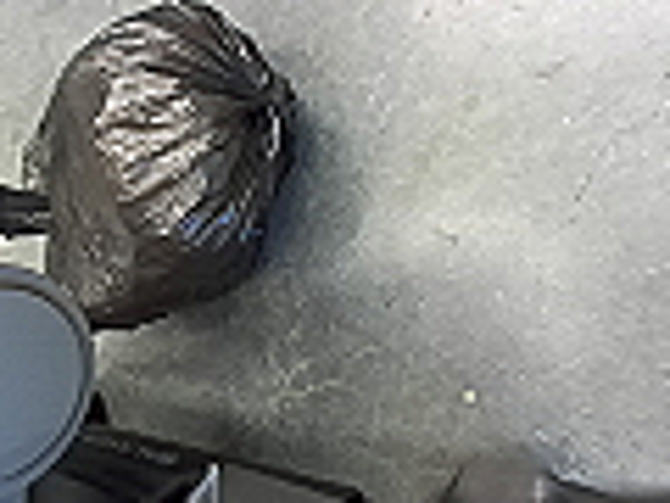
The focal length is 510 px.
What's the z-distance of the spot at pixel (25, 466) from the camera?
Around 271 mm
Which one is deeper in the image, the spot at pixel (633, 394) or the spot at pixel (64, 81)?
The spot at pixel (64, 81)
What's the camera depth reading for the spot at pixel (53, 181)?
Around 456 mm
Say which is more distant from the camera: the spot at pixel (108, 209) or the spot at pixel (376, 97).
The spot at pixel (376, 97)
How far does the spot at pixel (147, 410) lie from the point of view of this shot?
Around 637 mm
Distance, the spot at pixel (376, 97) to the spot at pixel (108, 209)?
Around 261 mm
